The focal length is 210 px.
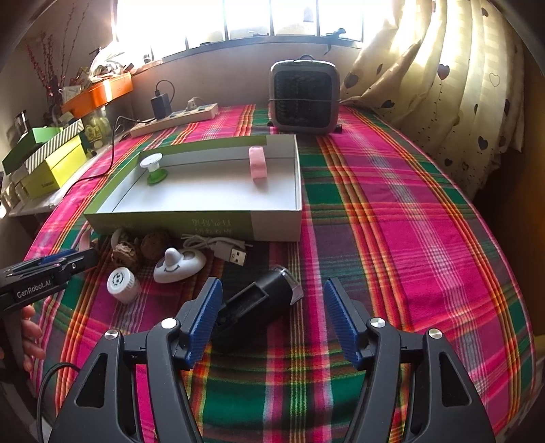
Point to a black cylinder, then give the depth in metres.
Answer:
(259, 303), 0.118 metres

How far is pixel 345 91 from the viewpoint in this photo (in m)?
0.48

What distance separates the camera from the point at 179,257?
0.468 ft

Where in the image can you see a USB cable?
(225, 247)

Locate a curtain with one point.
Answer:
(443, 85)

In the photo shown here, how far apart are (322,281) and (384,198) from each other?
0.13 meters

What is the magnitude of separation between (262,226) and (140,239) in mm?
126

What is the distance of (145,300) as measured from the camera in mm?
142

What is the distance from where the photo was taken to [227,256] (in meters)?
0.16

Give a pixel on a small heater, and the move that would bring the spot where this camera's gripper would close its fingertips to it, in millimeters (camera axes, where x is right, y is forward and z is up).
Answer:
(305, 99), offset (54, 155, 242)

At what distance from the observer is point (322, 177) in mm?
241

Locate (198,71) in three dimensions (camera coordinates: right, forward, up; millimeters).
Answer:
(-232, 501, 504)

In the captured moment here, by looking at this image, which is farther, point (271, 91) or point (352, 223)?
point (271, 91)

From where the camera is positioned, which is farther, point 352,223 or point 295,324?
point 352,223

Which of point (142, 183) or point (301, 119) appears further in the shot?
point (301, 119)

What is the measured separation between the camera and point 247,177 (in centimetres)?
24.6

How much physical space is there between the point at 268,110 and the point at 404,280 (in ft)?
1.62

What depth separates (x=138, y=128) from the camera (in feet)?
1.46

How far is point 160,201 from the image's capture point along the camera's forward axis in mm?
226

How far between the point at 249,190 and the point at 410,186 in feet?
0.68

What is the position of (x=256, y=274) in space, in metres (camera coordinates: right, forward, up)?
(-0.011, 0.157, -0.035)
